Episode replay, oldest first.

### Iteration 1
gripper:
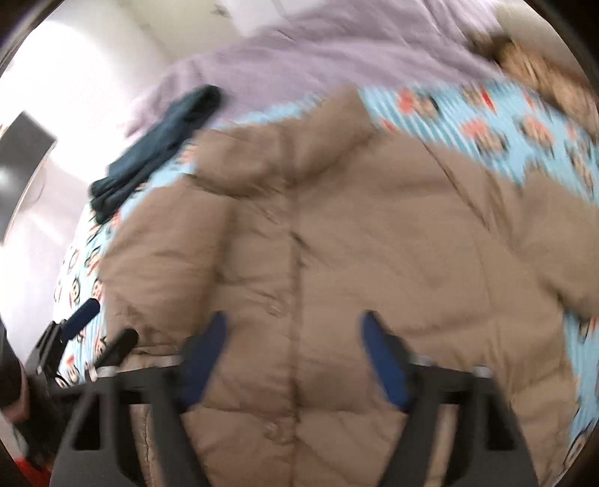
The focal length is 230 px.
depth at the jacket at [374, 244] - 7.2 inches
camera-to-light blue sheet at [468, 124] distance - 8.6 inches

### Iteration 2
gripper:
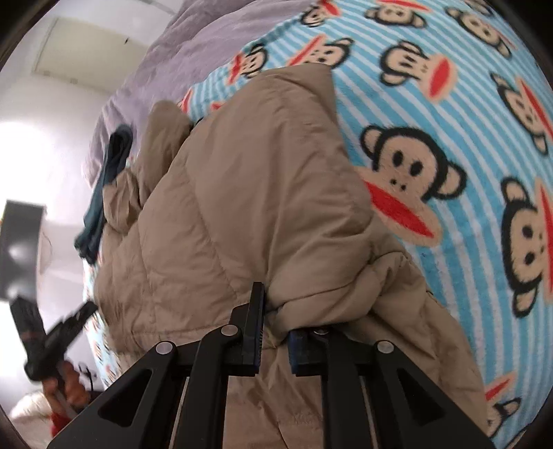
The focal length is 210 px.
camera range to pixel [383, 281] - 3.1 inches
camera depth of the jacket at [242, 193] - 4.4 inches
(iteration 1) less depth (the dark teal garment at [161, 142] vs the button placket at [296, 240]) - the button placket
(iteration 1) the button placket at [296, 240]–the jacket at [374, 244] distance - 2.8 inches
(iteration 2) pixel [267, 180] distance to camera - 4.0 inches
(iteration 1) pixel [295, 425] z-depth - 5.4 inches
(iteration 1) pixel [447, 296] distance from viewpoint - 5.5 inches
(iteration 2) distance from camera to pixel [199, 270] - 5.2 inches
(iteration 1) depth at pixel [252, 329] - 7.2 inches
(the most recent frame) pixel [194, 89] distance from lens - 11.3 inches
